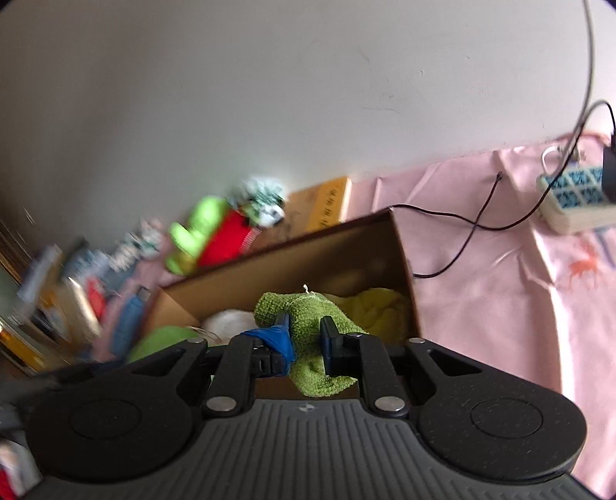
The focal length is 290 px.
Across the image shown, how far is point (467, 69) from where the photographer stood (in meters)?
0.34

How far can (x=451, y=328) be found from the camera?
0.858 feet

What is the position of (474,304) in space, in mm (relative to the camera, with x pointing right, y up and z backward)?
(176, -57, -265)

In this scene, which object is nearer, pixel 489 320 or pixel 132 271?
pixel 489 320

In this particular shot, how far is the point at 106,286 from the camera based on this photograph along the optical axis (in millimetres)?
704

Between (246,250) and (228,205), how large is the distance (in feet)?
0.56

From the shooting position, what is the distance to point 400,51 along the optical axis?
0.35 m

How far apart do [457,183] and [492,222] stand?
11.0 cm

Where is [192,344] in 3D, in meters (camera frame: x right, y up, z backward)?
(-0.038, -0.030, -0.084)

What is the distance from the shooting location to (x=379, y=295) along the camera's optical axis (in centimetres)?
27.9

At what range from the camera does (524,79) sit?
0.31 m

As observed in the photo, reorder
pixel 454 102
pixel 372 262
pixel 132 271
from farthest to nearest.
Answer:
pixel 132 271, pixel 454 102, pixel 372 262

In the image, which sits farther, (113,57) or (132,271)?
(132,271)

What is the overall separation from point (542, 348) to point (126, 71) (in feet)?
2.70

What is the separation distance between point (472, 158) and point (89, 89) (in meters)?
0.88

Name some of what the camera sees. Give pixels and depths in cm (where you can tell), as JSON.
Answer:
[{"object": "yellow cloth", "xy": [380, 307], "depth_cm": 27.0}, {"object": "power strip", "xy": [573, 200]}, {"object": "box", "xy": [308, 265], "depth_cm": 32.2}]

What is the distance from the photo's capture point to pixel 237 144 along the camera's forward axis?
21.27 inches

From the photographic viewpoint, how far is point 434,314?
0.28 m
